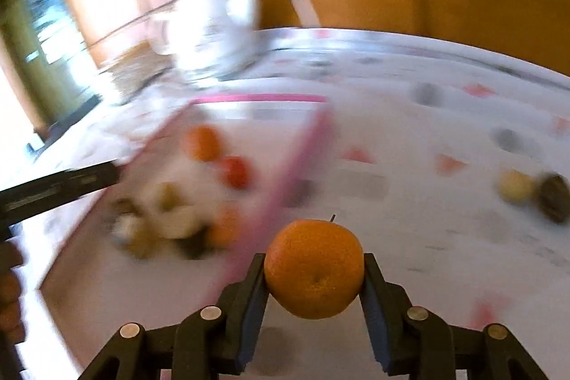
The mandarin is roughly 38mm across.
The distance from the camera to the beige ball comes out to 173mm.
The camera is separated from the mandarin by 97mm.
